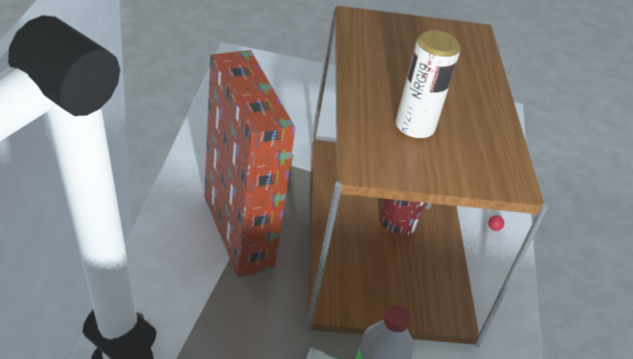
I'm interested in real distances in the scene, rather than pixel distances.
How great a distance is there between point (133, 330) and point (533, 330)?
0.60m

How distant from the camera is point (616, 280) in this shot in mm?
2291

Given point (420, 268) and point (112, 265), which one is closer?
point (112, 265)

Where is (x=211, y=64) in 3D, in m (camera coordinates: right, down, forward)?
(-0.148, -0.162, 1.055)

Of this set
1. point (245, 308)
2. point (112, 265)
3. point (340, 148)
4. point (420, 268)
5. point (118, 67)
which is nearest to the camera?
point (118, 67)

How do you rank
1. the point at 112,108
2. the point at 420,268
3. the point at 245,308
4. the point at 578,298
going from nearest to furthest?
the point at 245,308, the point at 420,268, the point at 112,108, the point at 578,298

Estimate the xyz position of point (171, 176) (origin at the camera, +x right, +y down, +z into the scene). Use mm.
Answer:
(-248, -6, 1273)

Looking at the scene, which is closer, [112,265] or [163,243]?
[112,265]

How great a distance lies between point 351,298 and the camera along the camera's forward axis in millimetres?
1115

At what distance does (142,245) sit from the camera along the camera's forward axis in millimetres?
1155

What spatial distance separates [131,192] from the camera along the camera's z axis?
2288mm

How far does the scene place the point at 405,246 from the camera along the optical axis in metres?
1.21

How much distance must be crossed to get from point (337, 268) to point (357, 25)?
1.229 ft

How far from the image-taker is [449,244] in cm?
122.1

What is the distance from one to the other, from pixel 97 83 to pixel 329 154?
2.485ft

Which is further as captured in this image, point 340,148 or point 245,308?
point 245,308

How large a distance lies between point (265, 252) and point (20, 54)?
578 mm

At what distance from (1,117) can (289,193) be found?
2.288ft

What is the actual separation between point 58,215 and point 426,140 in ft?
2.75

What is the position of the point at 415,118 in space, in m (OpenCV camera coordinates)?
(0.124, -0.076, 0.938)

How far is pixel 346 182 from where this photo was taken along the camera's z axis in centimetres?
88.6

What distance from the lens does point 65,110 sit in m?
0.60

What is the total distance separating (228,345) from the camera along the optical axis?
104.4 cm
